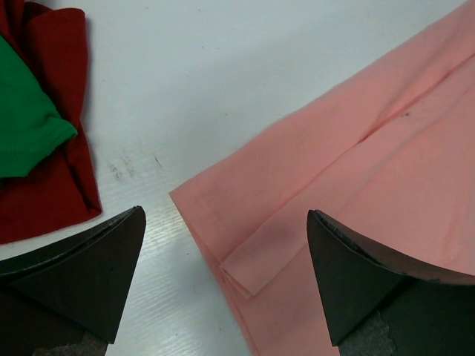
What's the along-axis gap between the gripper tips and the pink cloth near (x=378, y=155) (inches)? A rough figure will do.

5 in

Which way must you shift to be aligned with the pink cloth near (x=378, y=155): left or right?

right

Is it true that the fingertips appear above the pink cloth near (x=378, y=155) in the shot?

no

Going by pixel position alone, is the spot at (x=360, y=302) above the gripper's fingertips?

no

